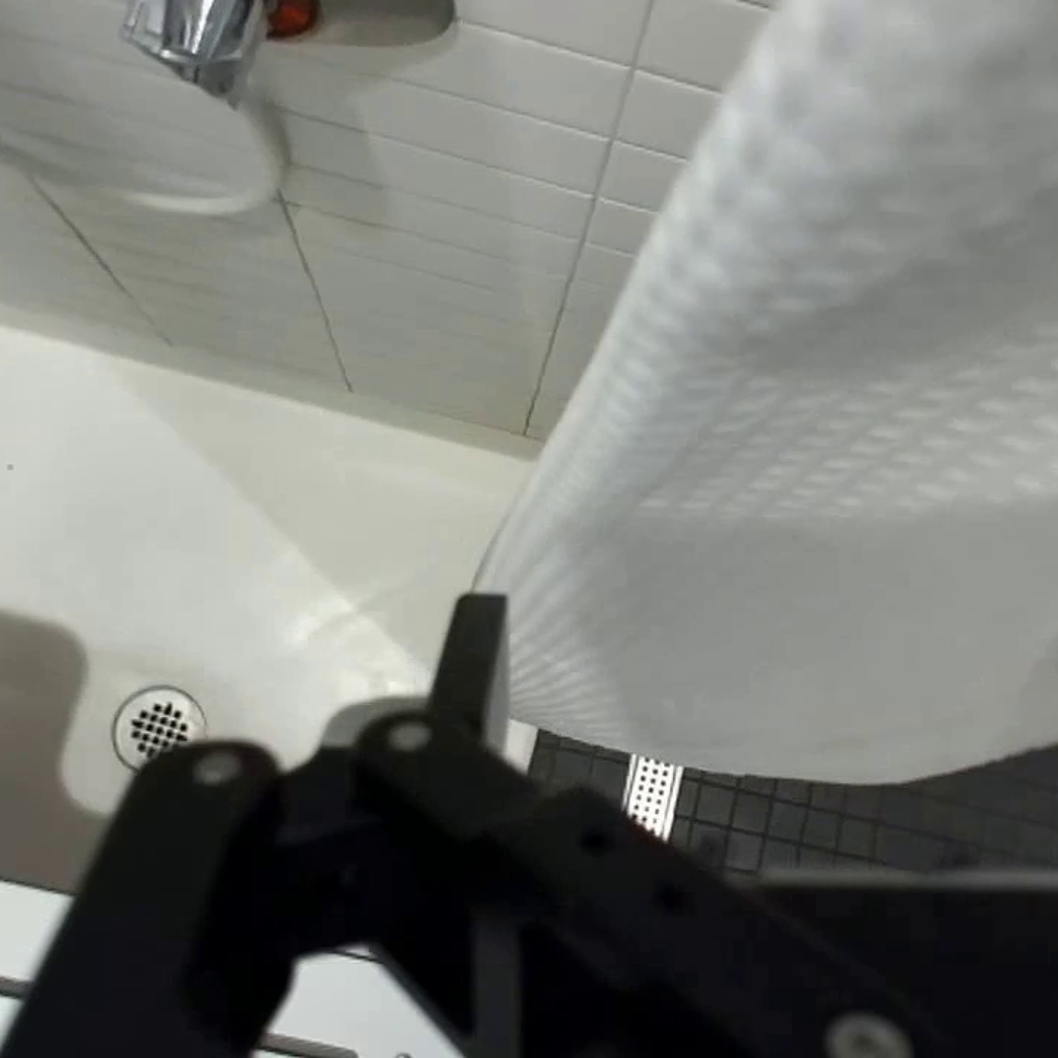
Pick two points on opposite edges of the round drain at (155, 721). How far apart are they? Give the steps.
True size ≈ 12.2 cm
Opposite edges: (114, 740), (196, 703)
Apparent size = √((196 - 114)² + (740 - 703)²) = 90 px
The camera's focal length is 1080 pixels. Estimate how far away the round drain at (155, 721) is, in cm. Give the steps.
Depth = focal length × true size / apparent size = 1080 × 12.2 / 90 = 146.4 cm
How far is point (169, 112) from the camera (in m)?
0.751
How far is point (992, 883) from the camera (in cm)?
9.8
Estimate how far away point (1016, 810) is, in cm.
163.9
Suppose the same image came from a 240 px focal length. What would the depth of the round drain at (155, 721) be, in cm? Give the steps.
Depth = focal length × true size / apparent size = 240 × 12.2 / 90 = 32.5 cm
